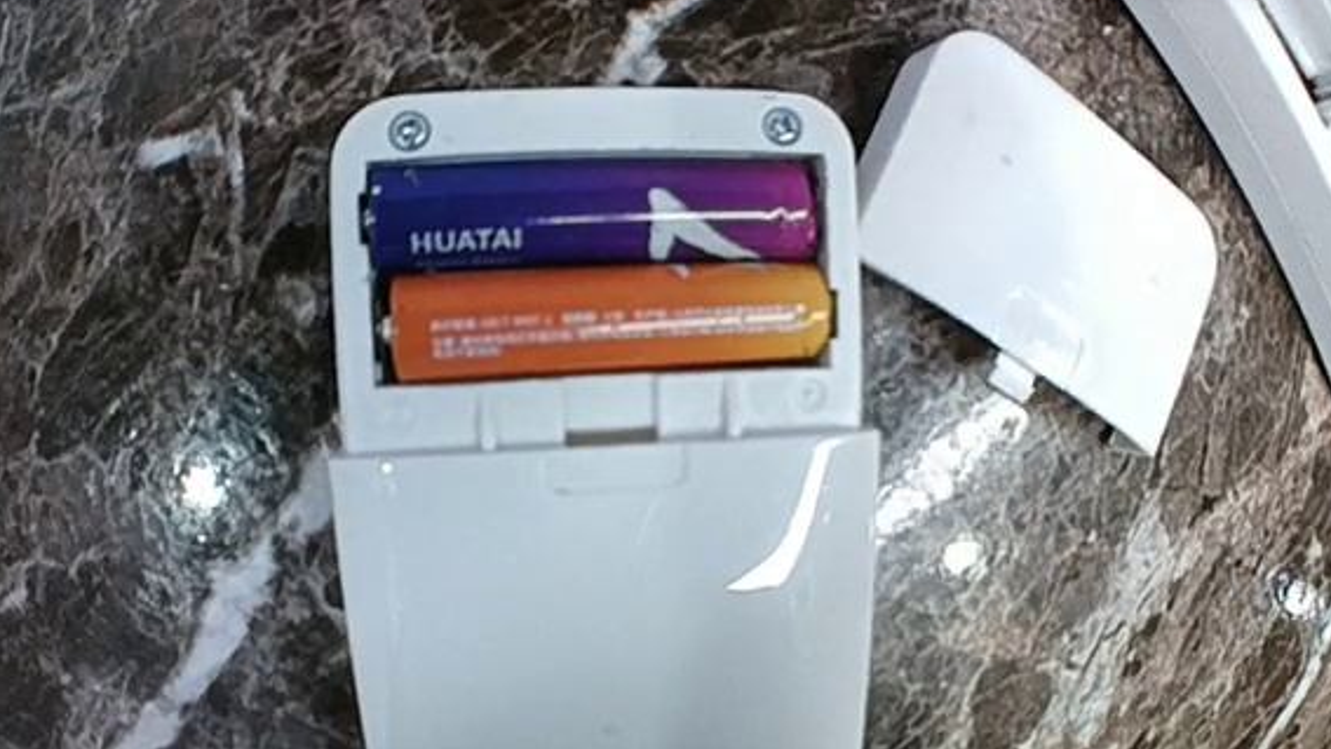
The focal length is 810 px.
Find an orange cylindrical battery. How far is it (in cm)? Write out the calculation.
Position in the image: (620, 318)
Edge pixels: (386, 330), (831, 309)
Span in pixels = √((831 − 386)² + (330 − 309)²) = 445 px
Actual span ≈ 4.3 cm
Distance from the camera = focal length × actual span ÷ span in pixels = 810 × 4.3 ÷ 445 = 7.8 cm
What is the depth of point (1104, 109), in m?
0.10
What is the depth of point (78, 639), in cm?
8.8
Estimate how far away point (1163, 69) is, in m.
0.10
